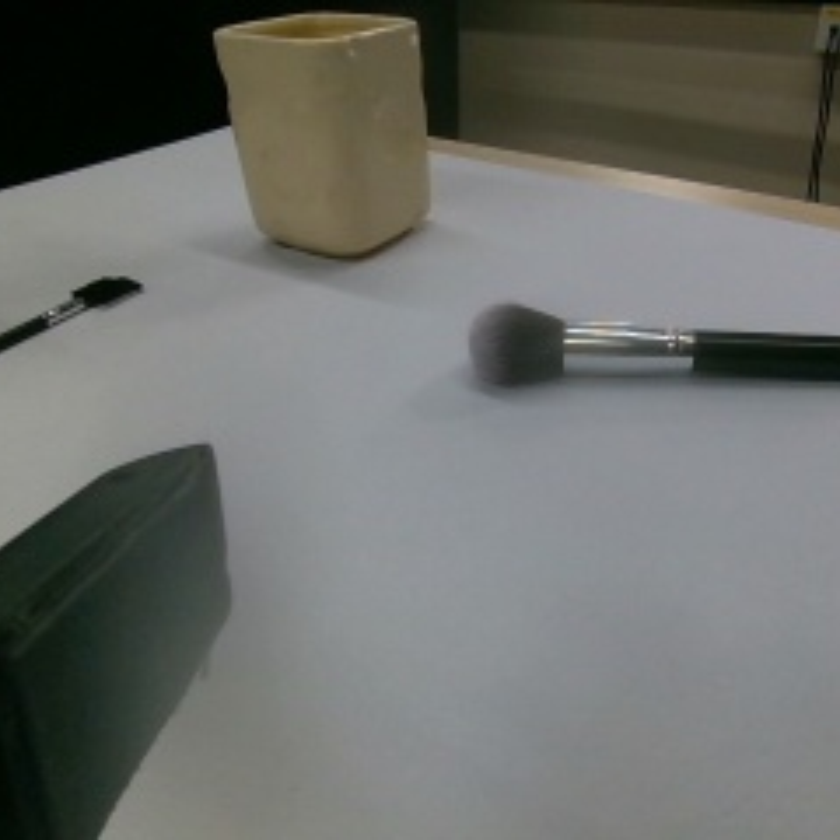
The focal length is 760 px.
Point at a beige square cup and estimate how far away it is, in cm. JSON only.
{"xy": [320, 71], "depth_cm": 34.7}
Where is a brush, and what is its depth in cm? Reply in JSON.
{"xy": [523, 341], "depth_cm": 29.1}
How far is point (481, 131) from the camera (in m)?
1.77
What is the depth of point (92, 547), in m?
0.07
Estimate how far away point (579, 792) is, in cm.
16.4
